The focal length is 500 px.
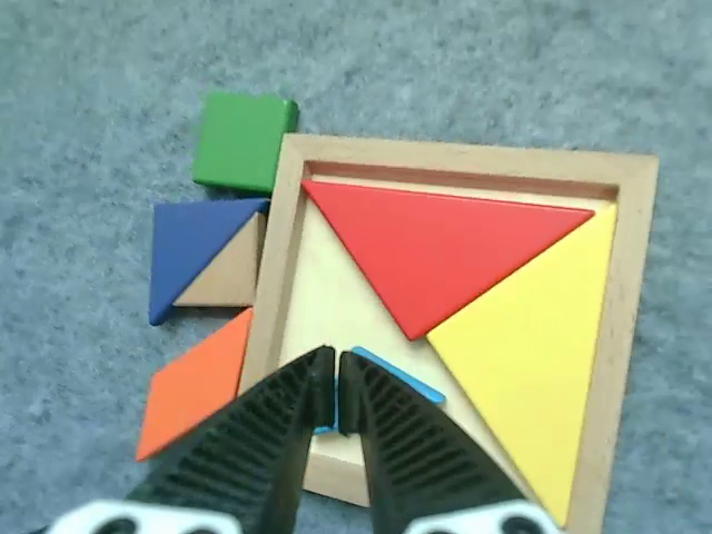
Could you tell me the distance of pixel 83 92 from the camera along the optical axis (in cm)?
21.9

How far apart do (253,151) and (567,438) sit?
0.139 meters

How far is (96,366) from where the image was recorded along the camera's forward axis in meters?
0.206

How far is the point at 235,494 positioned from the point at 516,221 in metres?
0.109

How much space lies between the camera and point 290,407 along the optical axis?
104 millimetres

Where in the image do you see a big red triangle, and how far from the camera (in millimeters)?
(433,246), 158 millimeters

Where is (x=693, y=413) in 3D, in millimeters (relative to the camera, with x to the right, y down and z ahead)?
(92, 41, 143)

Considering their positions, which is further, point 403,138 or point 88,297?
point 88,297

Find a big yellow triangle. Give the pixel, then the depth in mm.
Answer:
(546,345), 147 mm

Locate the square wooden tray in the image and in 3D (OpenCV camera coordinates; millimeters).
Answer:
(636,278), at (75, 3, 142)

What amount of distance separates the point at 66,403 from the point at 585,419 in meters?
0.199

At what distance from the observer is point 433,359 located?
0.162 m

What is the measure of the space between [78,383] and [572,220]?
7.84 inches

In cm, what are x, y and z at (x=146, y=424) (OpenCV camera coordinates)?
(-8.1, 5.7, 18.4)

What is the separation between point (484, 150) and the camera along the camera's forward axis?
0.156m

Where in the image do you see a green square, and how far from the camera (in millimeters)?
(246, 141), 181 millimeters

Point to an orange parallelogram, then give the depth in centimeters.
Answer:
(195, 384), 18.0 centimeters

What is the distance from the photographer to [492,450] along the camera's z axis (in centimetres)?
15.5

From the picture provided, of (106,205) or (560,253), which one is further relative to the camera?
(106,205)

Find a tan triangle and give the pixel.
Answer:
(223,278)

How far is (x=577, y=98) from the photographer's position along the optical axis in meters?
0.158

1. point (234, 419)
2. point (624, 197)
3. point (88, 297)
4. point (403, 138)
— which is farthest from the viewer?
point (88, 297)

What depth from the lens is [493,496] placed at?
0.081 meters
